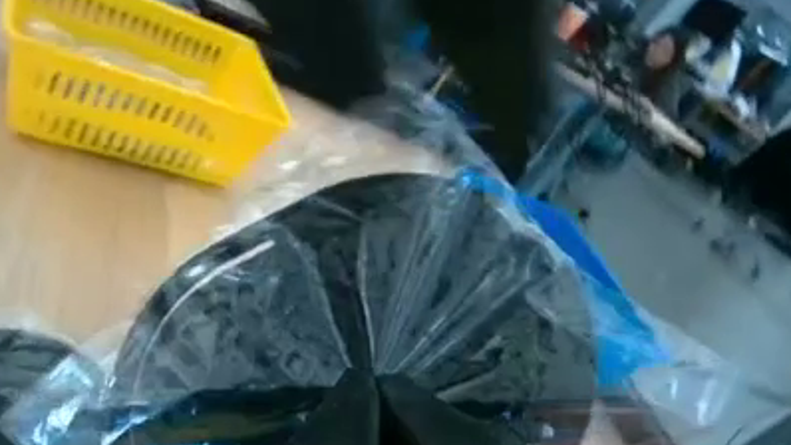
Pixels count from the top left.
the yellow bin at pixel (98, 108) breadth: 138 mm
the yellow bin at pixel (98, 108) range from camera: 321 mm
